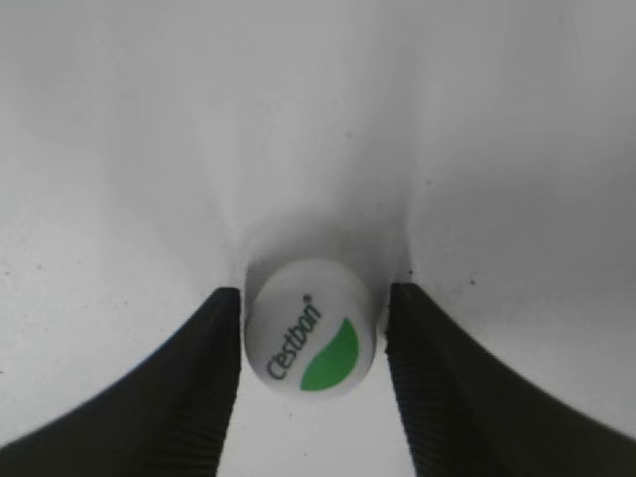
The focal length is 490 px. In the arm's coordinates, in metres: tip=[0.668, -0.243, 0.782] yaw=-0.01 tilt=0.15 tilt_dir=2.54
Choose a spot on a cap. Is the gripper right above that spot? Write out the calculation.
Cap: pixel (309, 341)
Going straight down, the gripper lands at: (316, 322)
Offset right in the image ≈ 0.000 m
Offset up in the image ≈ 0.004 m
Image right, in the arm's axes = (cos(yaw), sin(yaw)) = (cos(-0.01), sin(-0.01)) = (1.000, -0.010)
Image up, in the arm's axes = (-sin(yaw), cos(yaw)) = (0.010, 1.000)
Move = offset right · image right + offset up · image up = 0.000 · (1.000, -0.010) + 0.004 · (0.010, 1.000) = (0.000, 0.004) m
Goal = tip + move = (0.668, -0.243) + (0.000, 0.004) = (0.668, -0.239) m
Length of the move = √(0.000² + 0.004²) = 0.004 m
Lined up (within 0.02 m)? 0.004 < 0.02, so yes
